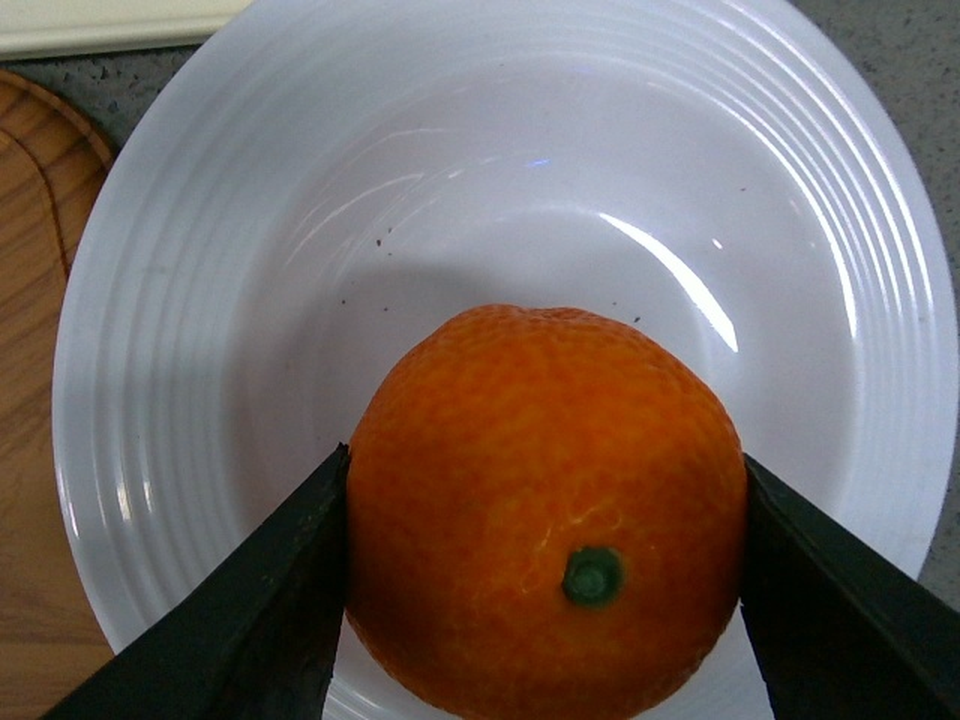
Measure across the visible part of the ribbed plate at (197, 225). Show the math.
Actual size ≈ 20.1 cm
Opposite edges: (58, 337), (946, 255)
Size in the image = √((946 - 58)² + (337 - 255)²) = 892 px
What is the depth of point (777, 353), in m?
0.165
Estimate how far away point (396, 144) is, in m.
0.134
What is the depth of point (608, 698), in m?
0.078
